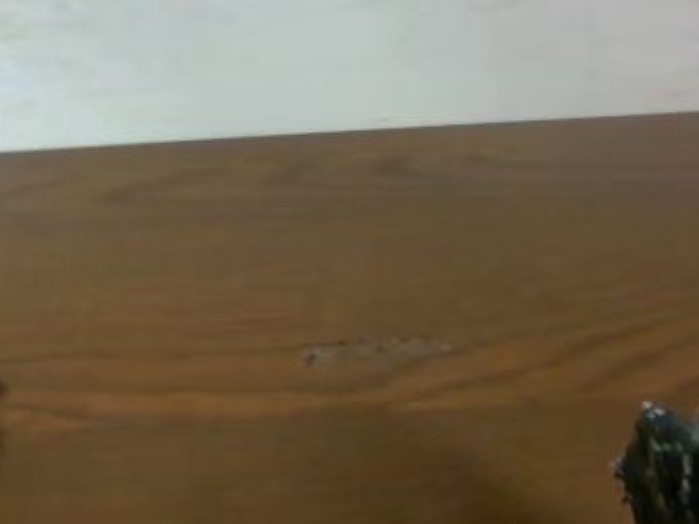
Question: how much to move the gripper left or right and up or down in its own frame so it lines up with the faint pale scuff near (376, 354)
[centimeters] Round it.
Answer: 5 right, 13 down

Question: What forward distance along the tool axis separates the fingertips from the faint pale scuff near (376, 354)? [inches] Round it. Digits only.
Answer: 9

